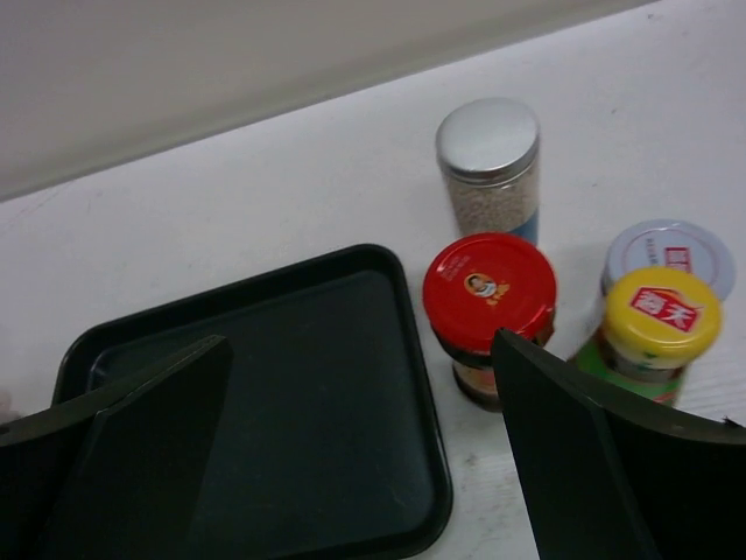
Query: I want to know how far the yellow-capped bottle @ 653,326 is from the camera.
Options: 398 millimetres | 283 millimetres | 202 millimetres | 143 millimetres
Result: 143 millimetres
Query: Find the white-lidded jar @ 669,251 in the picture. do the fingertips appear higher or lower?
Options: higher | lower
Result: lower
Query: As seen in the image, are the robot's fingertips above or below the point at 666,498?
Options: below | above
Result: above
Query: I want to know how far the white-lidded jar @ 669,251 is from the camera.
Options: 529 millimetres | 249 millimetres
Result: 249 millimetres
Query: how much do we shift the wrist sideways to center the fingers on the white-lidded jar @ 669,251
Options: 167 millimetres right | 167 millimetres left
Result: 167 millimetres right
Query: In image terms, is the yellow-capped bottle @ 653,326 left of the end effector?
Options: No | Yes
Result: No
